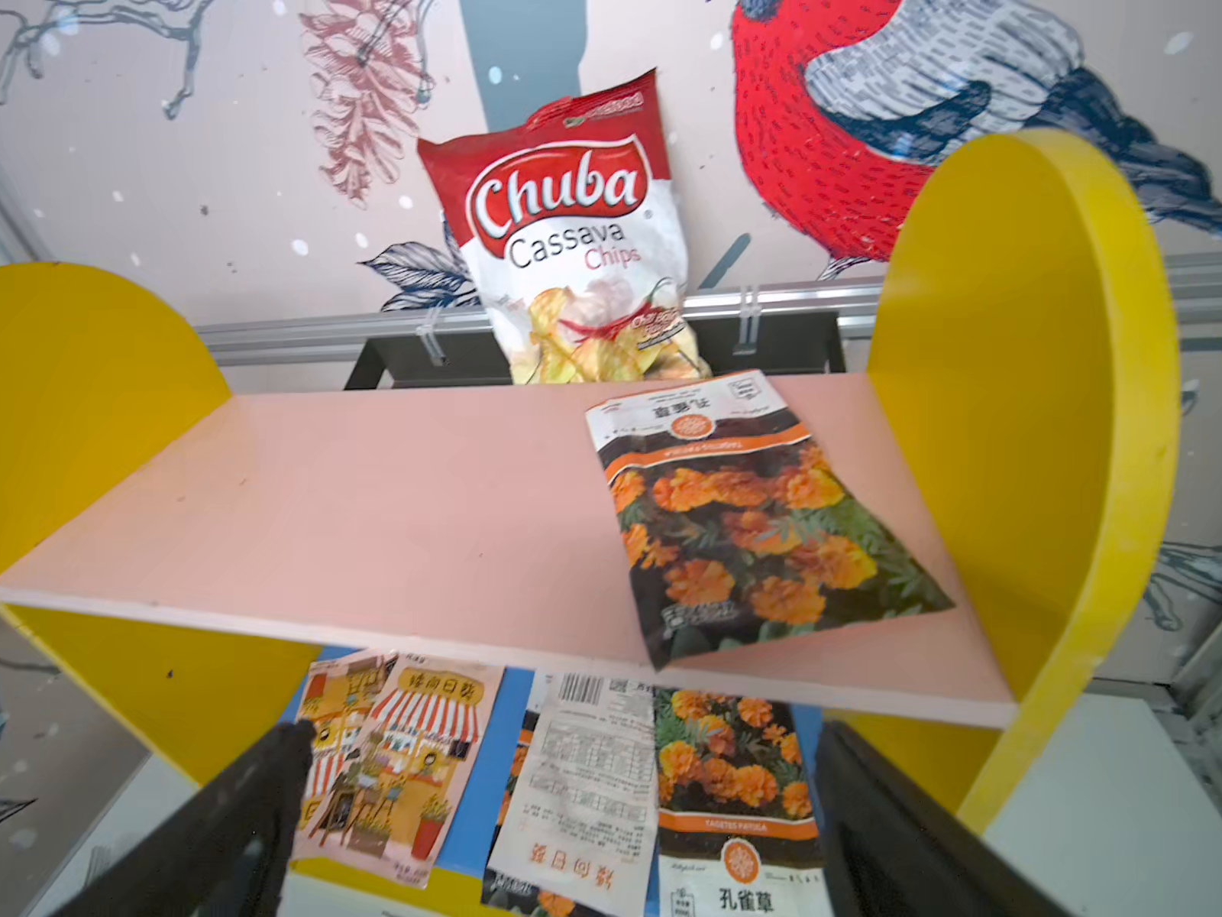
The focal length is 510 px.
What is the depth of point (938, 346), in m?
0.216
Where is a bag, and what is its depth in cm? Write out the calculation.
Pixel: (554, 192)
Edges: (536, 112), (585, 380)
Size in the image = sqrt((585 - 536)**2 + (380 - 112)**2) = 272 px
Actual size ~ 19.0 cm
Distance from the camera = focal length * actual size / size in the image = 510 * 19.0 / 272 = 35.6 cm
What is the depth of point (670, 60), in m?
0.374
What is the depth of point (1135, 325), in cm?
12.2
